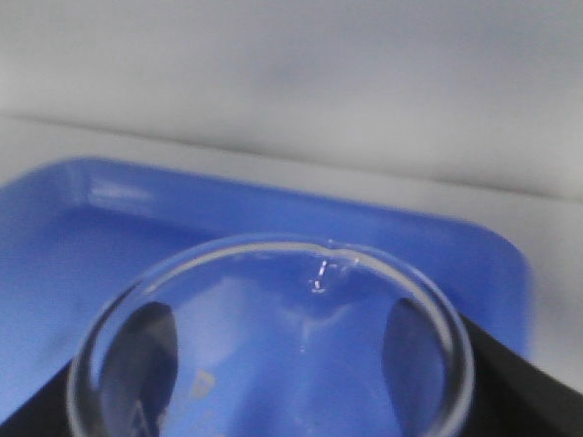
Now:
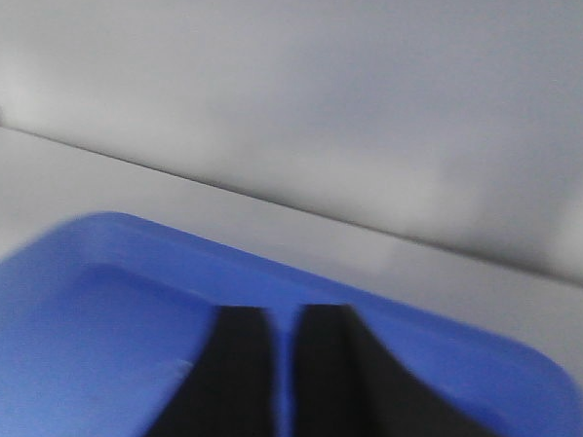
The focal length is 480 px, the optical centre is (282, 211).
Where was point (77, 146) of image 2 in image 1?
[52, 122]
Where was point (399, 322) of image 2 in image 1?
[363, 219]
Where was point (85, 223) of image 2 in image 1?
[60, 167]
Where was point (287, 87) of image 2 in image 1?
[249, 31]
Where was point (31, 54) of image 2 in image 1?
[3, 32]
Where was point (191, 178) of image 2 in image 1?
[165, 140]
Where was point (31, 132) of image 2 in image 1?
[7, 114]
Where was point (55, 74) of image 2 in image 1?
[26, 49]
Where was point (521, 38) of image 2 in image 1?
out of view
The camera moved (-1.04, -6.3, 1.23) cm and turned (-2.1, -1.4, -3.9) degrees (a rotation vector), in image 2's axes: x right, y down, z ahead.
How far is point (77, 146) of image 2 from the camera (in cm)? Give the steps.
In image 1: (52, 122)
Lens distortion: small
Corrected for the turn = (52, 122) rotated by (2.1, 1.4, 3.9) degrees = (72, 90)
Shift in y = 90 - 146 = -56 px
Pixels from centre = 90 - 211 = -121 px
Depth = (focal length * move down - pixels from centre * move ahead) / shift = (480 * (-6.3) - (-121) * 1.23) / (-56) = (-3024 - (-148.83)) / (-56) = -2875.17 / (-56) = 51.3 cm
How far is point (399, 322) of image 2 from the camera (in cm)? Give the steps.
In image 1: (363, 219)
Lens distortion: small
Corrected for the turn = (363, 219) rotated by (2.1, 1.4, 3.9) degrees = (375, 207)
Shift in y = 207 - 322 = -115 px
Pixels from centre = 207 - 211 = -4 px
Depth = (focal length * move down - pixels from centre * move ahead) / shift = (480 * (-6.3) - (-4) * 1.23) / (-115) = (-3024 - (-4.92)) / (-115) = -3019.08 / (-115) = 26.3 cm
